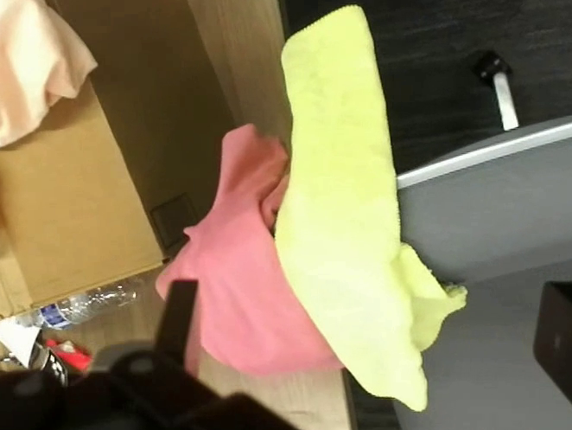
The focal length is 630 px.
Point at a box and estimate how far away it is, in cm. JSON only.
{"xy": [104, 181], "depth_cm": 54.3}
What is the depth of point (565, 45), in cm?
129.9
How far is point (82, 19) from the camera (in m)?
0.539
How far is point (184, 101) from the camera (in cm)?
66.7
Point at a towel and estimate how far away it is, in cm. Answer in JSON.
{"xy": [377, 302], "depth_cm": 37.7}
